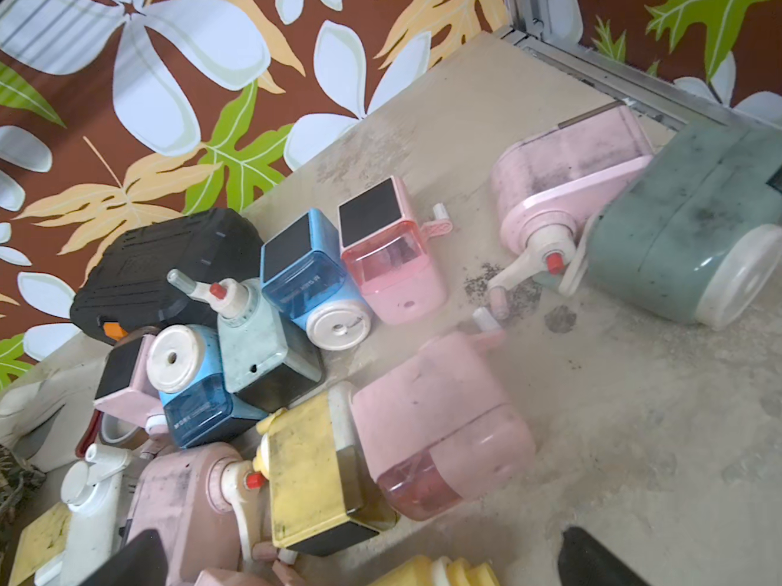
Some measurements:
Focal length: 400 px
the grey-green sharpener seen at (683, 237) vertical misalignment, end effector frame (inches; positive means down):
-1.6
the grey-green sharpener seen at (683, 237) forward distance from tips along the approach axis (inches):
4.7
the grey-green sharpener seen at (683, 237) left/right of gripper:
right
